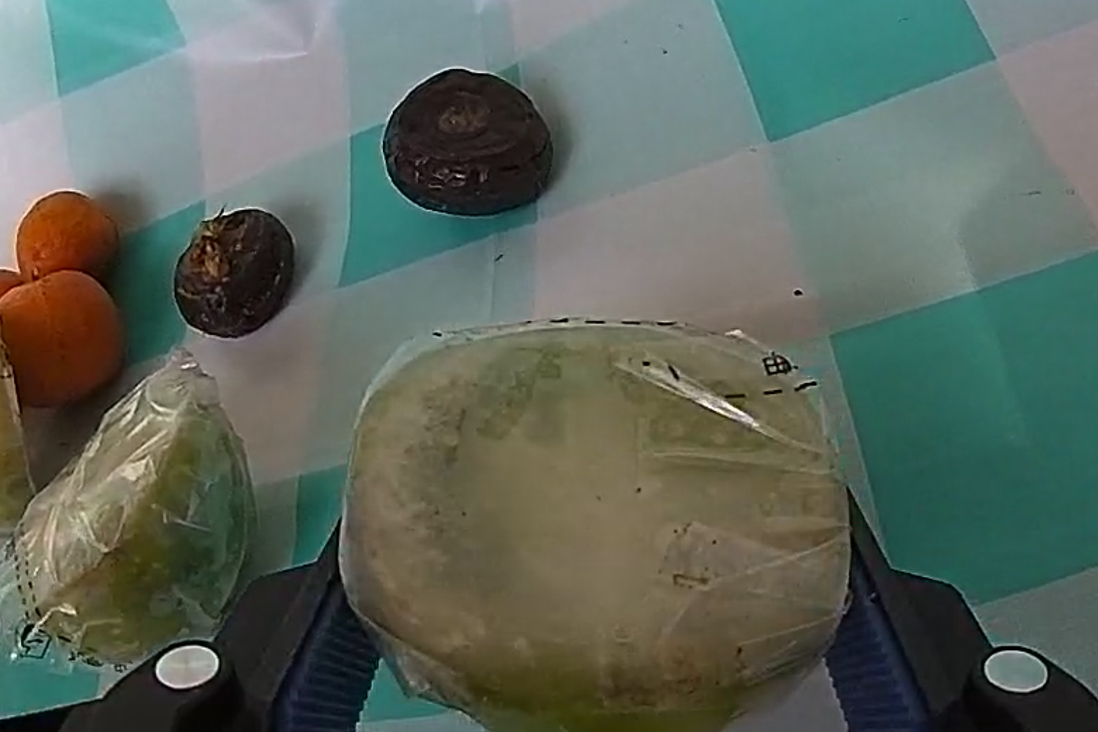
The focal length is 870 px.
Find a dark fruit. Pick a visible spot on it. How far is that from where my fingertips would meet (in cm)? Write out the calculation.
Where the fingertips would meet: pixel (607, 525), depth ≈ 12.9 cm
Dark fruit: pixel (466, 137), depth ≈ 19.7 cm
Forward = object depth − fingertip depth = 19.7 − 12.9 = 6.8 cm
Right of the fingertips ≈ -3.2 cm
Down from the fingertips ≈ -7.1 cm
Total distance = √(forward² + right² + down²) = √(6.8² + (-3.2)² + (-7.1)²) = 10.3 cm
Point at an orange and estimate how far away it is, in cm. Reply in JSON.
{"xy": [59, 321], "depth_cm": 20.7}
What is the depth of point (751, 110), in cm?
19.2
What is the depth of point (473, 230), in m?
0.208
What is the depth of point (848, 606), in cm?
9.2
